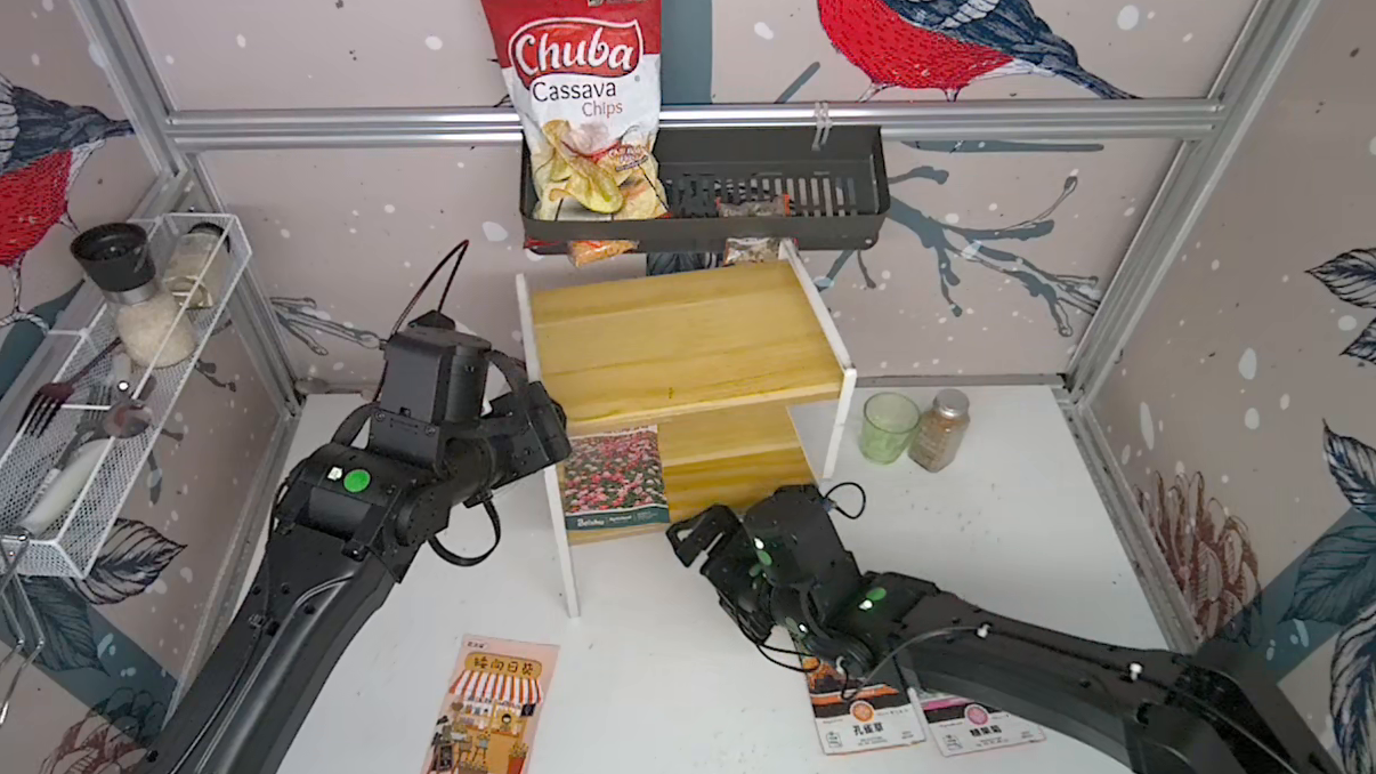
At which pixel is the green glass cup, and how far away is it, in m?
(889, 418), 1.139 m
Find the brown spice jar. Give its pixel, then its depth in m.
(939, 433), 1.073 m
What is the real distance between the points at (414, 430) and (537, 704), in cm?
48.2
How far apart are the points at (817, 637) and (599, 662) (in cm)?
36.3
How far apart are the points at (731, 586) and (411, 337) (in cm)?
38.3
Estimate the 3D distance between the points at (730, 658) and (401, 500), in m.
0.565
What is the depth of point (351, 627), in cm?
47.4
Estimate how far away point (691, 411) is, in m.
0.754
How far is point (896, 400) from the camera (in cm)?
111.6
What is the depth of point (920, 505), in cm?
109.9
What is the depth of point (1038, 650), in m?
0.540
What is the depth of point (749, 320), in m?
0.835
